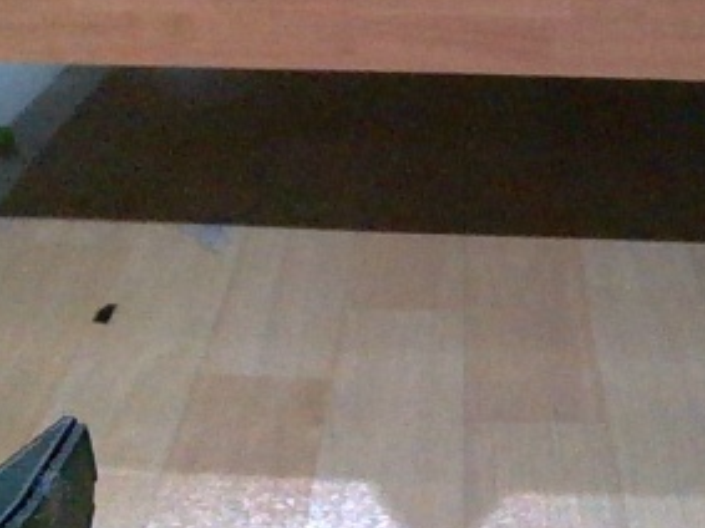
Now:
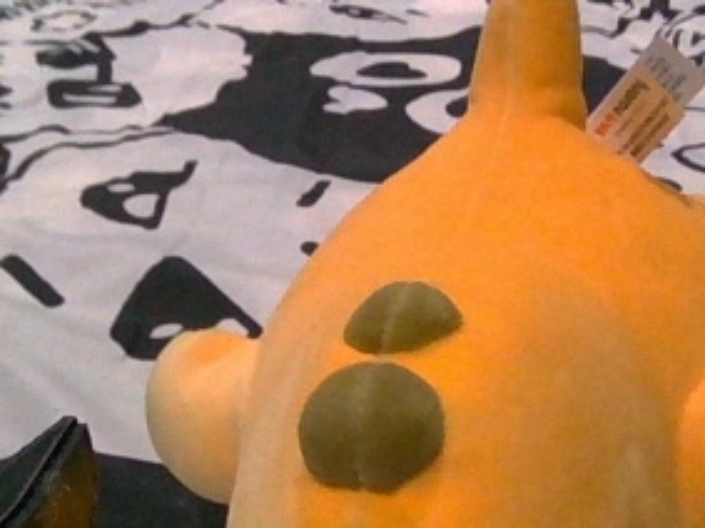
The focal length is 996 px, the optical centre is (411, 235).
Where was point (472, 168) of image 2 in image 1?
out of view
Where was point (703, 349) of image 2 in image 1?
out of view
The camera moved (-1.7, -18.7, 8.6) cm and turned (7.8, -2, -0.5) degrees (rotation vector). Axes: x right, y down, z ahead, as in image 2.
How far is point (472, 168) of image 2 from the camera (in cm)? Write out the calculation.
Same point in image 1: out of view, so can't triangulate
Depth ≈ 25.3 cm
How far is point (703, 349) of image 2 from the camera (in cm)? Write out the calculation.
Same point in image 1: out of view, so can't triangulate
Depth ≈ 21.9 cm
